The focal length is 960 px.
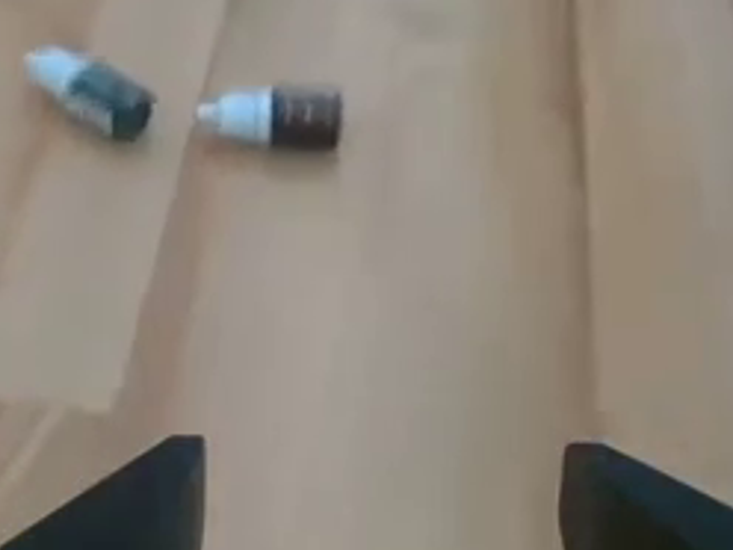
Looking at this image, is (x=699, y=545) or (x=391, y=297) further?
(x=391, y=297)

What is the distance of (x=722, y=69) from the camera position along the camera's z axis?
0.383m

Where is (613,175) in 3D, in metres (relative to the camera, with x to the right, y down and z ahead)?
(0.086, -0.034, 0.342)

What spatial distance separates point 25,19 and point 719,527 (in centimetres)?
33.5

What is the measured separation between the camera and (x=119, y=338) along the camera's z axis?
0.280 m

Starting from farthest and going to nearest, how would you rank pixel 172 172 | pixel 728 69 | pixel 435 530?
pixel 728 69 > pixel 172 172 > pixel 435 530

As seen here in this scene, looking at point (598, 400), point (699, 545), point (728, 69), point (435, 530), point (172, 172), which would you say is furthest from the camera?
point (728, 69)

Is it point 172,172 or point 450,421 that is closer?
point 450,421

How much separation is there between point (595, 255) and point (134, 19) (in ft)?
0.624

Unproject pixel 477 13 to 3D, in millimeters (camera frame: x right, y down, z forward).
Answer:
(43, -103, 386)

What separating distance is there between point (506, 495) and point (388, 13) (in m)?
0.201

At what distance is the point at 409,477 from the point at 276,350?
2.14 inches

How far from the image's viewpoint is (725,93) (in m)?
0.375

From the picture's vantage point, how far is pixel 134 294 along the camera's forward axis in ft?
0.949

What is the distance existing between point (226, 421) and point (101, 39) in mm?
164

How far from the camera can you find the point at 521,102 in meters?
0.359

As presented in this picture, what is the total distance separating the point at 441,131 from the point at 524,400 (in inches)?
4.27

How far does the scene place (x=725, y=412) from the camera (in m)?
0.290

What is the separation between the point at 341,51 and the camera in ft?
1.194

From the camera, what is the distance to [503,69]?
14.47 inches

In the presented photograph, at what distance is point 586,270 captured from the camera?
316mm

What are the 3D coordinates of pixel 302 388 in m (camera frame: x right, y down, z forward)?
(-0.019, 0.033, 0.277)

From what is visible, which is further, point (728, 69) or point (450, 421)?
point (728, 69)
